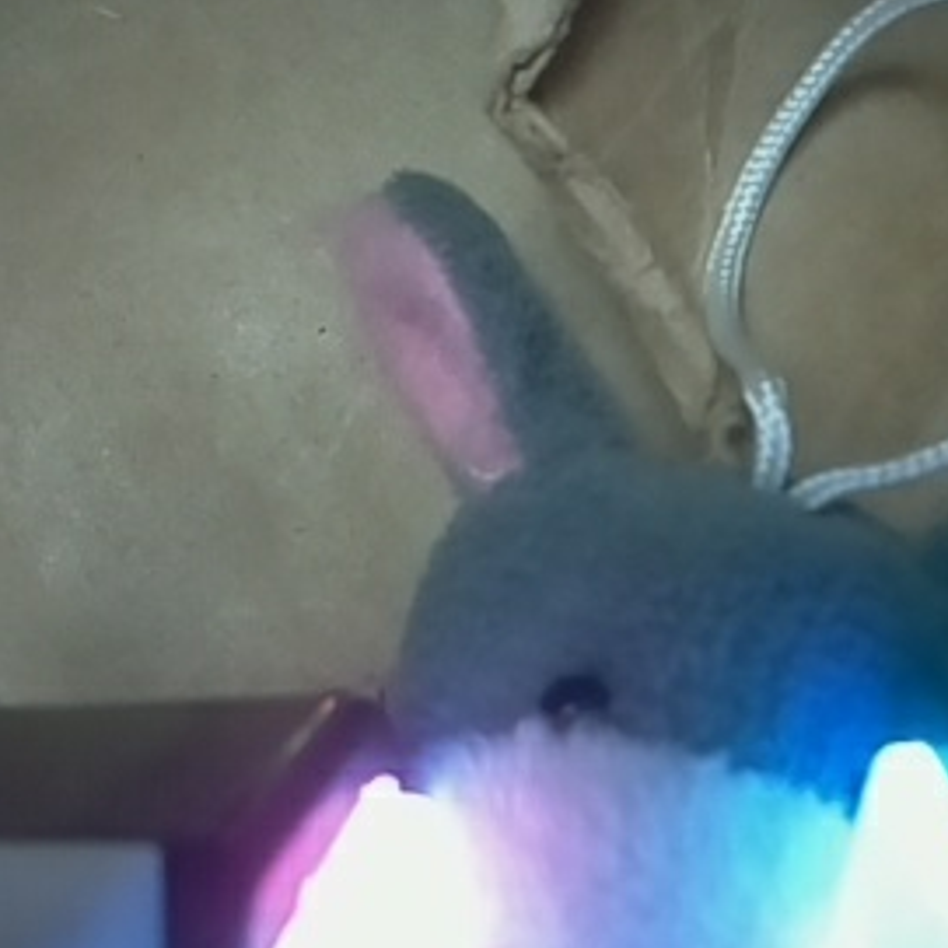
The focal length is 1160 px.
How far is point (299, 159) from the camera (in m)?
0.095
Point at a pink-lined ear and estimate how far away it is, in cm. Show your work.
Pixel: (418, 323)
Edges: (359, 207), (495, 479)
Span in pixels = sqrt((495 - 359)**2 + (479 - 207)**2) = 304 px
True span ~ 2.5 cm
Depth = focal length * true span / span in pixels = 1160 * 2.5 / 304 = 9.5 cm
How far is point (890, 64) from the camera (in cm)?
9.4
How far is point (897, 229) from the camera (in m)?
0.093
